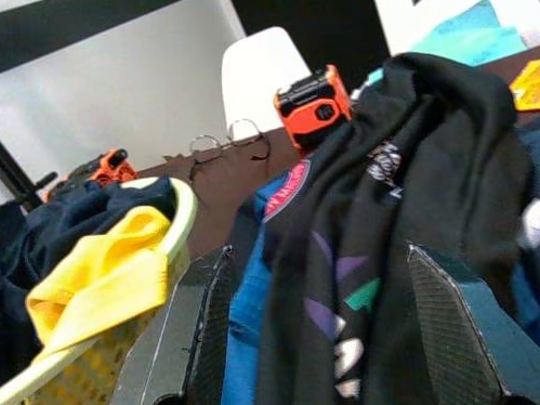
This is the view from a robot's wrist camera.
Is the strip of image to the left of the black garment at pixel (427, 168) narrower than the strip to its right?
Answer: no
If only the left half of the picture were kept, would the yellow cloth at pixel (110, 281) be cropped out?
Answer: no
